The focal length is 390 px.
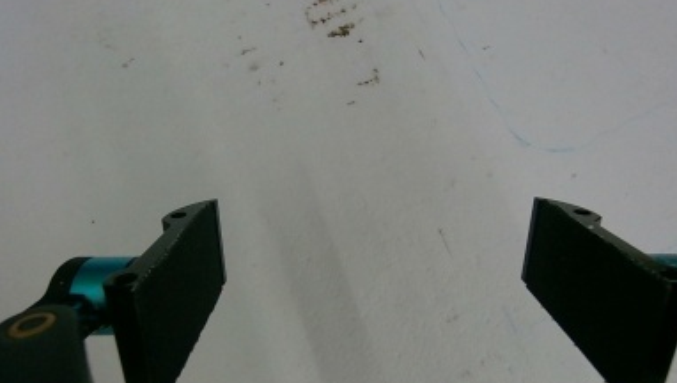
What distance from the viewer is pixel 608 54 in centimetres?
23.5

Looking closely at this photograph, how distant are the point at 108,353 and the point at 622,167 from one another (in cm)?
29.1

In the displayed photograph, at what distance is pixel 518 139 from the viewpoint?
0.219 meters

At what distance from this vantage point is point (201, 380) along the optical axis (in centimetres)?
18.1

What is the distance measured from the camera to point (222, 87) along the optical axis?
0.209 m

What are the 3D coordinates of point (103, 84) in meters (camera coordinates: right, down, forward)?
(-0.126, -0.058, 0.204)

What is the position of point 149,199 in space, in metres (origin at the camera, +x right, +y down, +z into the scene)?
(-0.097, 0.004, 0.195)

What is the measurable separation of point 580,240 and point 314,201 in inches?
5.31

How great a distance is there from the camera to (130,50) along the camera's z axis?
209 mm

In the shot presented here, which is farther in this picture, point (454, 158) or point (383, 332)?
point (454, 158)

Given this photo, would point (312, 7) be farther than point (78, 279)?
Yes

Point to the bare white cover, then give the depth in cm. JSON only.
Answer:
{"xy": [339, 117], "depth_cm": 21.2}

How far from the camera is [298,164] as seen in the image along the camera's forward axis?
8.08 inches

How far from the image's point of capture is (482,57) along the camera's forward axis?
0.227 meters

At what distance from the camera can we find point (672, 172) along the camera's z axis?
224 mm

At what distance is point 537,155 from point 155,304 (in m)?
0.214

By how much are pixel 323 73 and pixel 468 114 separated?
3.35 inches
